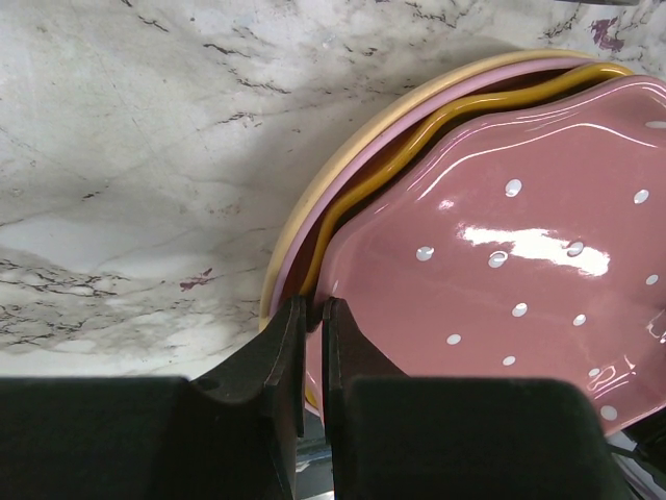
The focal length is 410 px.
Input: Could you work out the distance between the surface at [306, 300] and the surface at [604, 340], in cm?
Output: 16 cm.
Input: Distance, the surface at [610, 125] to the surface at [566, 305], in cm?
Output: 8 cm.
Input: What's the distance to the surface at [566, 305] from the camera position, in cm?
Output: 19 cm.
Input: farther from camera: the surface at [610, 125] or the surface at [604, 340]?
Output: The surface at [604, 340].
Input: So how far away from us is the surface at [411, 102] in this picture, in cm?
Output: 13 cm.
